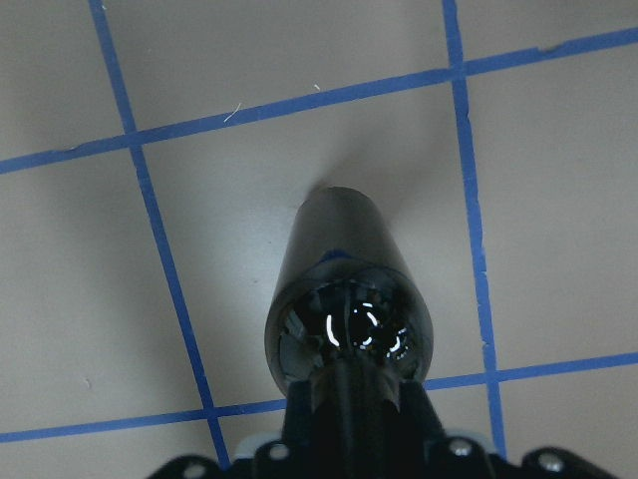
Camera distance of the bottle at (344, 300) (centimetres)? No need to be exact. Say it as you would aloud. twenty centimetres
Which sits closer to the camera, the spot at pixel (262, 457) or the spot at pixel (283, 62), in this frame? the spot at pixel (262, 457)
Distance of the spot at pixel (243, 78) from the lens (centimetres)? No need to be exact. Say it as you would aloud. thirty-three centimetres
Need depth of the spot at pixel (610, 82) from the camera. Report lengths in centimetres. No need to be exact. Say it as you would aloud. thirty-one centimetres
